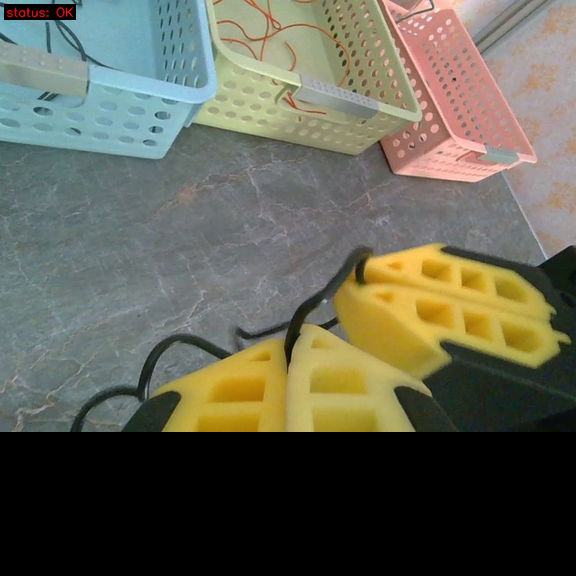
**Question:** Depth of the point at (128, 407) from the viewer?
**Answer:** Its depth is about 18.6 centimetres.

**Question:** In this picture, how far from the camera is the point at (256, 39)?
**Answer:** Around 37.1 centimetres.

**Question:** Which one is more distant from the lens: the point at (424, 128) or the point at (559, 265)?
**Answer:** That's the point at (424, 128).

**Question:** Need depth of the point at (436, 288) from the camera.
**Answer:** The camera is 11.6 centimetres from the point at (436, 288).

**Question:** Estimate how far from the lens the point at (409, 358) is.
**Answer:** About 10.5 centimetres.

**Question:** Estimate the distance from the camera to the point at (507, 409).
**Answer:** Its depth is about 9.9 centimetres.

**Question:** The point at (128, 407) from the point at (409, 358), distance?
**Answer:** I get 15.6 centimetres.

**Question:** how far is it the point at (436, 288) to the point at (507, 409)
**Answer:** Straight line: 3.7 centimetres.

